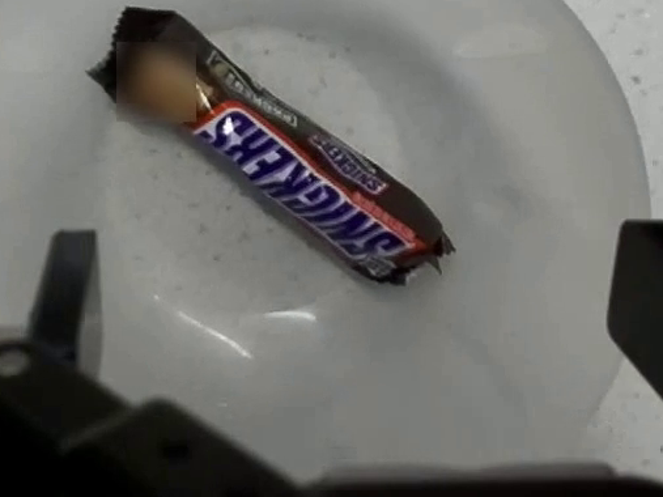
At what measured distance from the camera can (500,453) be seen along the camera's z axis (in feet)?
1.128

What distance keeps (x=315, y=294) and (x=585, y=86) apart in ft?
0.375

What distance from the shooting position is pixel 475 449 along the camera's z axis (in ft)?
1.130

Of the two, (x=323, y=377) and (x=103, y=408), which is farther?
(x=323, y=377)

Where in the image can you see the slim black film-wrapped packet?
[287, 165]

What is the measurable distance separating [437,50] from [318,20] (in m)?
0.040

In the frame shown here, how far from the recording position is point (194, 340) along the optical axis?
1.139ft

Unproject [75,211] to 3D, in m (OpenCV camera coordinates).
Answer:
(-0.088, -0.013, 0.323)

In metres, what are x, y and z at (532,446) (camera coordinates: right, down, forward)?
(0.065, 0.065, 0.342)

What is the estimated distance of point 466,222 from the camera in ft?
1.115

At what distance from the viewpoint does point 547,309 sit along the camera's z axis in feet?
1.100

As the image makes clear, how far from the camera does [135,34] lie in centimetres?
29.3

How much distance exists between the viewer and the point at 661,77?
34.1 cm

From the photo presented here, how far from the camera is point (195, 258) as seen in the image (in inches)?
13.45

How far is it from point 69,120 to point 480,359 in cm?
16.0

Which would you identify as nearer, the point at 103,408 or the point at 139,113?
the point at 103,408

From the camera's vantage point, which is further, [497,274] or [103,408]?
[497,274]

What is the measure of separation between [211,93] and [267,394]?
11.5cm
